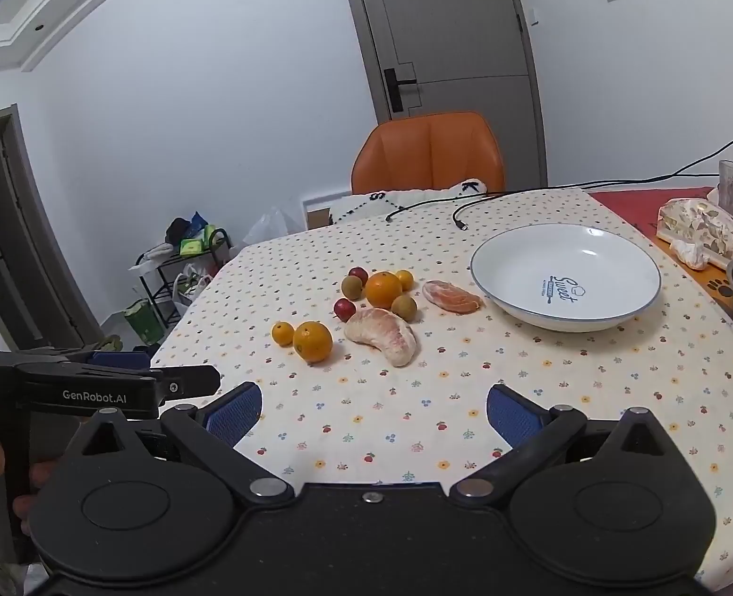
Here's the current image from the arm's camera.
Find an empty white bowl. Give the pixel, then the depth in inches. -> (565, 275), 14.0 in
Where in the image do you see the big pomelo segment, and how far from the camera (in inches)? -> (383, 334), 12.9 in
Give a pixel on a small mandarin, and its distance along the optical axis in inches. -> (283, 333), 14.5 in
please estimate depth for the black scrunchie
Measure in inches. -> no black scrunchie in this image
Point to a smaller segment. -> (451, 296)
